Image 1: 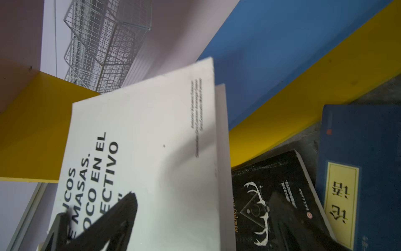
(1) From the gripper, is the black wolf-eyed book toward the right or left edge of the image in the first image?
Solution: right
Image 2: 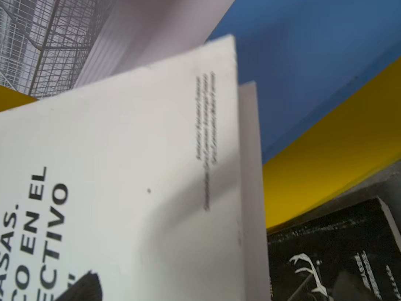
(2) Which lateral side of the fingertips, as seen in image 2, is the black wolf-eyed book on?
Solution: right
